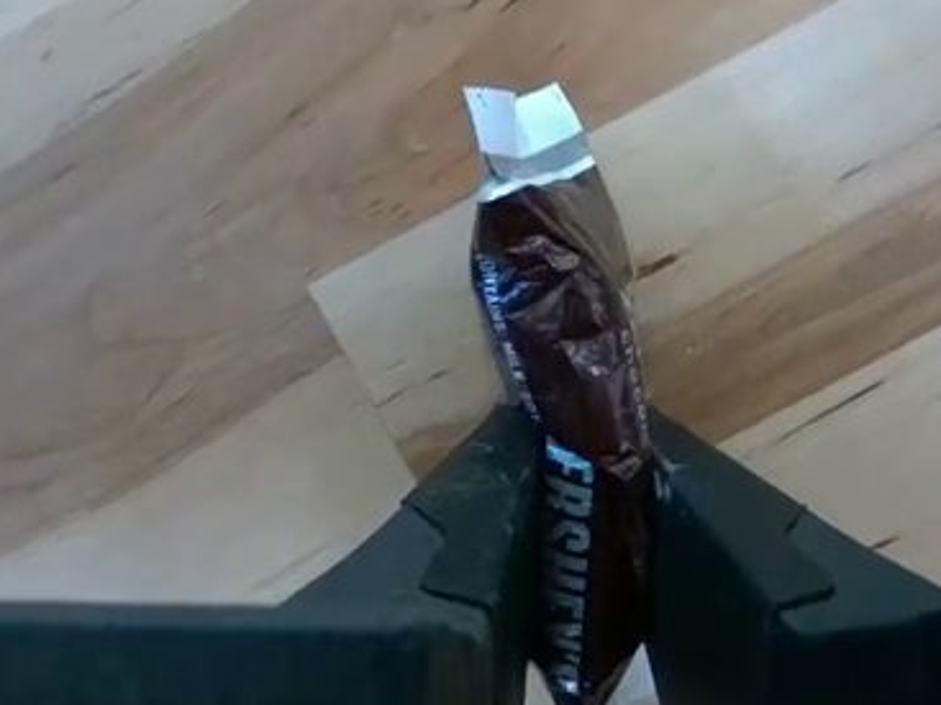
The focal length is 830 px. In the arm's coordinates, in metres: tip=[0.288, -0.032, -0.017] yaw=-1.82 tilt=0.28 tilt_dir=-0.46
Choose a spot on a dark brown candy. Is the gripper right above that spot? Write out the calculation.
Dark brown candy: at (557, 319)
Going straight down, the gripper lands at: (592, 444)
Offset right in the picture: about -0.008 m
Offset up in the picture: about 0.019 m
Picture right, in the arm's axes = (cos(yaw), sin(yaw)) = (cos(-1.82), sin(-1.82)) = (-0.247, -0.969)
Picture up, in the arm's axes = (-sin(yaw), cos(yaw)) = (0.969, -0.247)
Move = offset right * picture right + offset up * picture up = -0.008 * (-0.247, -0.969) + 0.019 * (0.969, -0.247) = (0.020, 0.003) m
New position = tip + move = (0.288, -0.032) + (0.020, 0.003) = (0.308, -0.029) m
Distance to move = sqrt(0.020^2 + 0.003^2) = 0.02022 m
Lined up (within 0.02 m)? 0.02022 >= 0.02, so no
